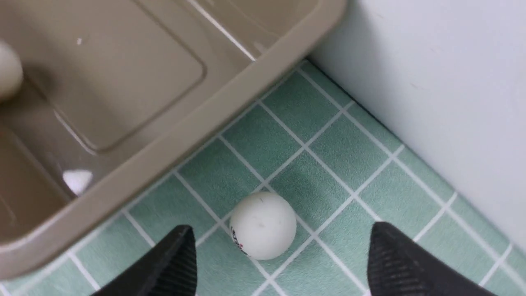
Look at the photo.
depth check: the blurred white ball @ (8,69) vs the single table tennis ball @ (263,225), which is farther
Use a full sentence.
Depth comparison of the blurred white ball @ (8,69) and the single table tennis ball @ (263,225): the farther is the blurred white ball.

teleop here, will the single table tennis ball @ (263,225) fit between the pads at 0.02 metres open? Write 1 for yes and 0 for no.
0

